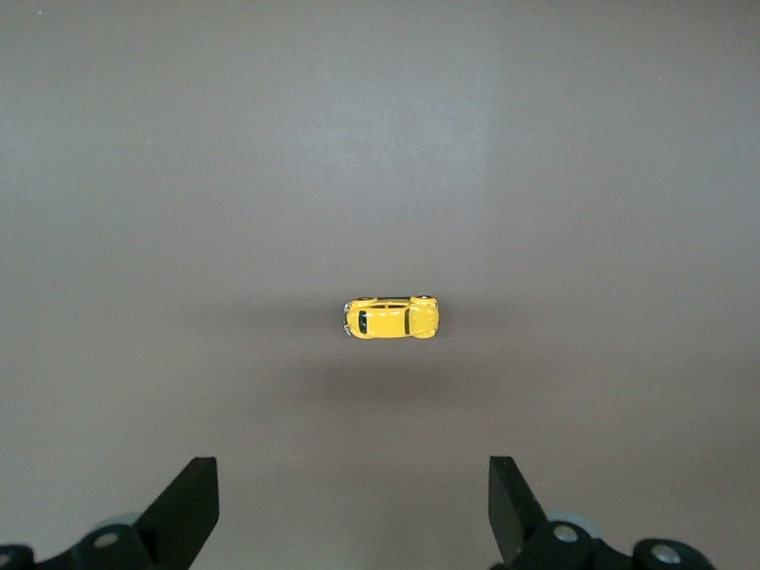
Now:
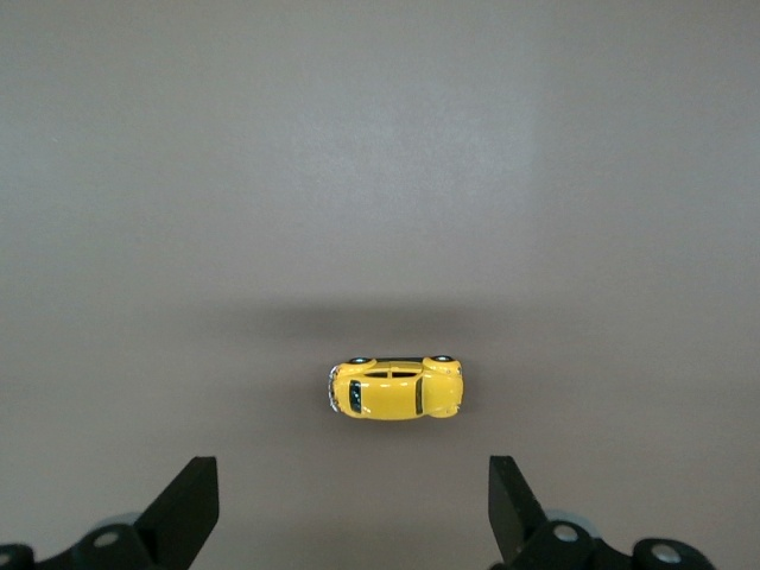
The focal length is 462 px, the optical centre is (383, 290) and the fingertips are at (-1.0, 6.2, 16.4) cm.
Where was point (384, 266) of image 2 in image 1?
[382, 231]
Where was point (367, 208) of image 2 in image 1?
[367, 190]
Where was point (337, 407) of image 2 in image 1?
[350, 333]
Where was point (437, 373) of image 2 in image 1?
[420, 306]
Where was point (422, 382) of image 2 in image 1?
[409, 312]
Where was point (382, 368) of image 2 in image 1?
[381, 302]
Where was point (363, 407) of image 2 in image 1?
[369, 331]
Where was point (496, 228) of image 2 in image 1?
[463, 204]
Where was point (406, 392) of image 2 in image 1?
[398, 319]
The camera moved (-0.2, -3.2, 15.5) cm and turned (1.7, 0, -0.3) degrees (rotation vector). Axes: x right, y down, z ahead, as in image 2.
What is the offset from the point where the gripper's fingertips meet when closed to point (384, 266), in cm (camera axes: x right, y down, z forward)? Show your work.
Match in image 1: (382, 231)
Lens distortion: small
Corrected for the turn = (382, 231) rotated by (-1.7, 0, 0.3) degrees = (382, 245)
Disparity in y = 245 − 266 = -21 px
Pixels from centre = 245 − 290 = -45 px
Depth = (focal length × move down − pixels from centre × move ahead) / disparity = (462 × (-3.2) − (-45) × 15.5) / (-21) = (-1478.4 − (-697.5)) / (-21) = -780.9 / (-21) = 37.2 cm
Right of the camera = (x − centre x) × depth / focal length = (384 − 383) × 37.2 / 462 = 0.1 cm
Down from the camera = (y − centre y) × depth / focal length = (266 − 290) × 37.2 / 462 = -1.9 cm
Offset = (right, down, depth) − fingertips = (0.1, -1.9, 37.2) − (-1.0, 6.2, 16.4) = (1.1, -8.1, 20.8) cm
Between the fingers? no
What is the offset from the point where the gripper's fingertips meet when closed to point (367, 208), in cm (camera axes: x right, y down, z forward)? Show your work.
Match in image 1: (367, 190)
Lens distortion: small
Corrected for the turn = (367, 190) rotated by (-1.7, 0, 0.3) degrees = (368, 204)
Disparity in y = 204 − 208 = -4 px, too small to triangulate
Estimated depth ≈ 36.8 cm
Right of the camera = (x − centre x) × depth / focal length = (367 − 383) × 36.8 / 462 = -1.3 cm
Down from the camera = (y − centre y) × depth / focal length = (208 − 290) × 36.8 / 462 = -6.5 cm
Offset = (right, down, depth) − fingertips = (-1.3, -6.5, 36.8) − (-1.0, 6.2, 16.4) = (-0.3, -12.7, 20.4) cm
Between the fingers? no
